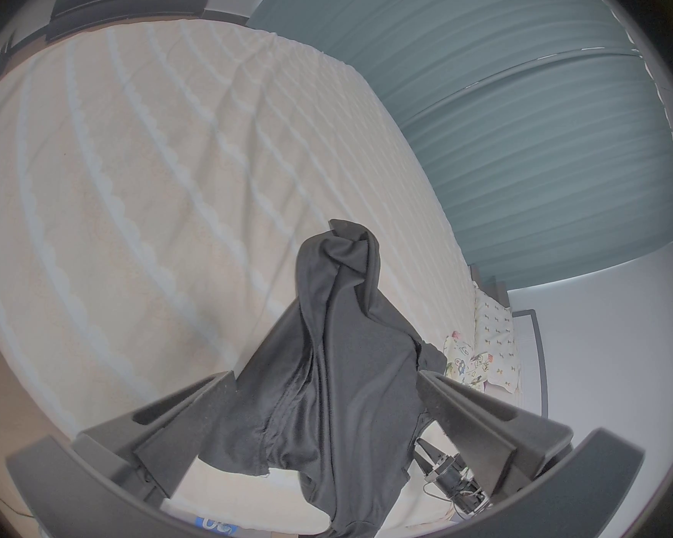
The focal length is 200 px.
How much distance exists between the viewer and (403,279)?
0.46m

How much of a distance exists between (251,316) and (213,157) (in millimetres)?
191

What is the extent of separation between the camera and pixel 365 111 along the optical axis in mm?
641

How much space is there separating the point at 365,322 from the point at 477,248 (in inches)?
66.35

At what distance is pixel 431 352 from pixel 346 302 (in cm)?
32.0

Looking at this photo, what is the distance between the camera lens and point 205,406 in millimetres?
57

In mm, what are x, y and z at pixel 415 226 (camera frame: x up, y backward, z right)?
(141, -626, 260)

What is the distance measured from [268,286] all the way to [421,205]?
0.74m

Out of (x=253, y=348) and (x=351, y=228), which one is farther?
(x=351, y=228)

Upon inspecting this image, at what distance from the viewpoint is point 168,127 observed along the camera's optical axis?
0.15m

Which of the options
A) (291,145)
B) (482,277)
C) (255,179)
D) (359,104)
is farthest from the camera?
(482,277)

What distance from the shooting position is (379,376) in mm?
305

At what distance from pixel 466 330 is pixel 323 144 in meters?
1.04

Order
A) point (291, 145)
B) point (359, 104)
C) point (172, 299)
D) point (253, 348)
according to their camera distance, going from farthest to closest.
1. point (359, 104)
2. point (291, 145)
3. point (253, 348)
4. point (172, 299)

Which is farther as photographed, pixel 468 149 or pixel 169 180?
pixel 468 149

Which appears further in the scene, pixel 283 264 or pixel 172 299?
pixel 283 264

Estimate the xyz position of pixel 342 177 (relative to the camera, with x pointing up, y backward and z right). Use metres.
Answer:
(0.183, -0.377, 0.013)

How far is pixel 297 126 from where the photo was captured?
1.049 ft

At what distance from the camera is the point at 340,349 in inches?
10.22

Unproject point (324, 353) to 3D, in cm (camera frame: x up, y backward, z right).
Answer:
(-10.8, -24.0, -1.4)

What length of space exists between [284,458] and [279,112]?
1.686 ft

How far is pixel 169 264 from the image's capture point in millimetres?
142

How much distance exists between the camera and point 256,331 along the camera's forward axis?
188mm
